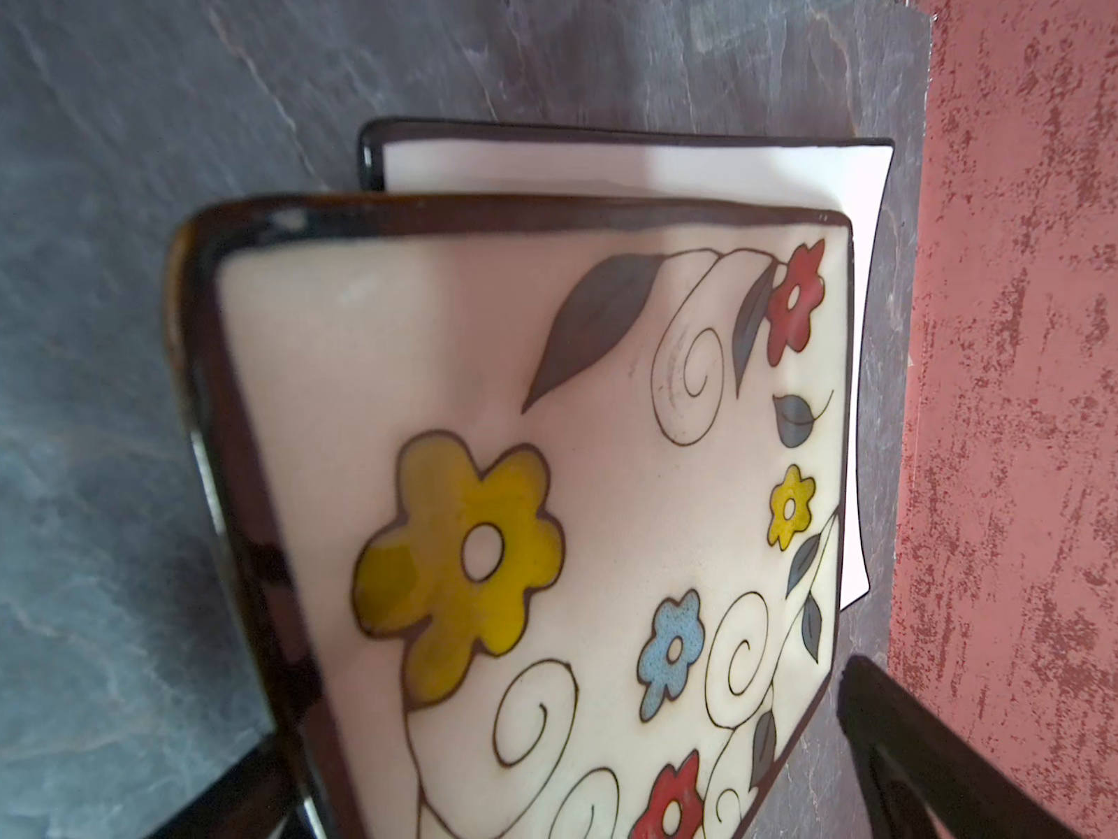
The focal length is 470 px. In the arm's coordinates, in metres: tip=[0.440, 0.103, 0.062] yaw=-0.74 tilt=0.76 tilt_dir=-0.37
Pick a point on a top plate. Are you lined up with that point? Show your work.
Top plate: pixel (594, 472)
Going straight down, the gripper lands at: (543, 638)
Offset right in the image ≈ 0.017 m
Offset up in the image ≈ 0.033 m
Image right, in the arm's axes = (cos(yaw), sin(yaw)) = (cos(-0.74), sin(-0.74)) = (0.738, -0.674)
Image up, in the arm's axes = (-sin(yaw), cos(yaw)) = (0.674, 0.738)
Move = offset right × image right + offset up × image up = 0.017 × (0.738, -0.674) + 0.033 × (0.674, 0.738) = (0.035, 0.013) m
Goal = tip + move = (0.440, 0.103) + (0.035, 0.013) = (0.475, 0.116) m
Length of the move = √(0.035² + 0.013²) = 0.037 m
Lined up (within 0.02 m)? 0.037 ≥ 0.02, so no
